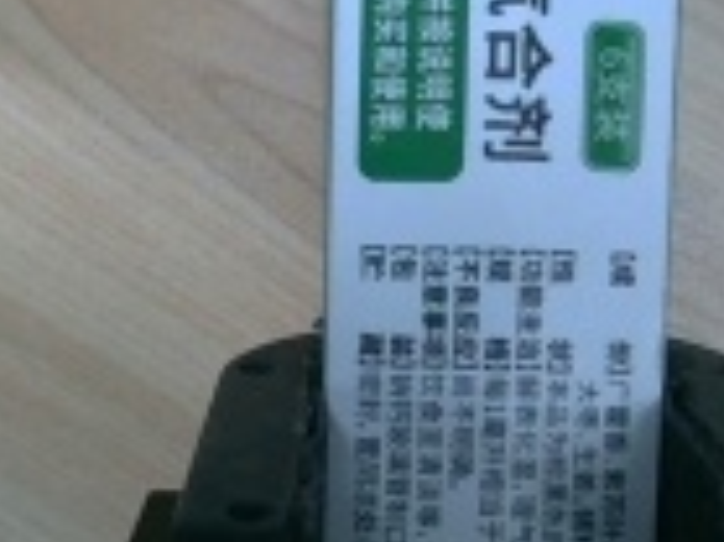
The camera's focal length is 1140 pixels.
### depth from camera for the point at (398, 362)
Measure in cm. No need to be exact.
Roughly 9 centimeters.

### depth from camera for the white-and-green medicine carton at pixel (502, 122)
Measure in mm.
The camera is 93 millimeters from the white-and-green medicine carton at pixel (502, 122).

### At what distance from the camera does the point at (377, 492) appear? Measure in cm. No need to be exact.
Its depth is about 9 centimeters.

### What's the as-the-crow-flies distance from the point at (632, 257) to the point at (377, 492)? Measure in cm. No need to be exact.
It's about 3 centimeters.

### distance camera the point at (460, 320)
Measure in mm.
93 millimeters or so.

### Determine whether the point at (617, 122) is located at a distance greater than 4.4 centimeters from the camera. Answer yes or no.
yes

